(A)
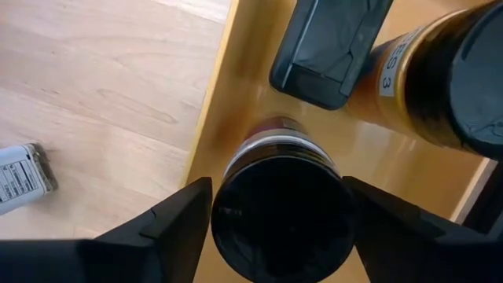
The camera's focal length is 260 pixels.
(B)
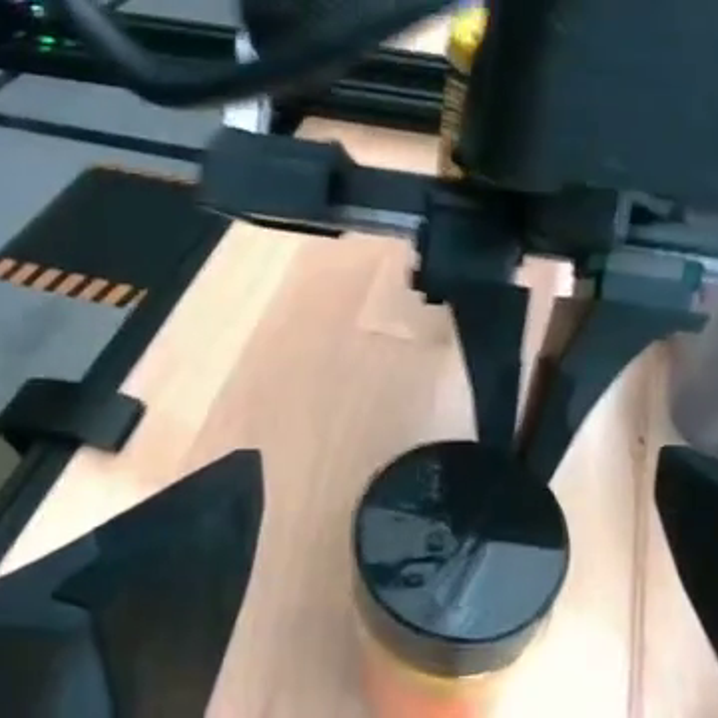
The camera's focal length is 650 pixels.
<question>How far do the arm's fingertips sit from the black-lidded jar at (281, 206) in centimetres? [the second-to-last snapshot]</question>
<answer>Around 3 cm, I'd say.</answer>
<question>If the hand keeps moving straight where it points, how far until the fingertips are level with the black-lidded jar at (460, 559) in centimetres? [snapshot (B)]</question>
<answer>About 1 cm along the axis.</answer>
